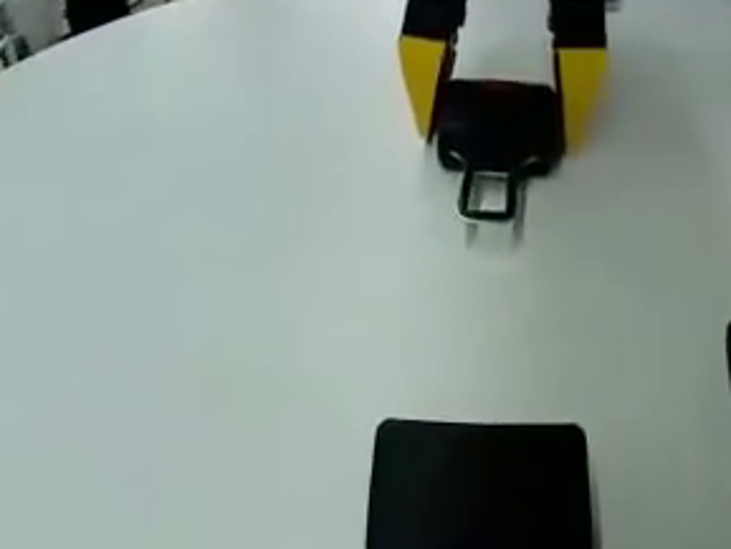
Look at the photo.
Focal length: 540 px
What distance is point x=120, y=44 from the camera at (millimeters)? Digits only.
483
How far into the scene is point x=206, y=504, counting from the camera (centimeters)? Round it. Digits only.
14
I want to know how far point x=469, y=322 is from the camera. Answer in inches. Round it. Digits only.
7
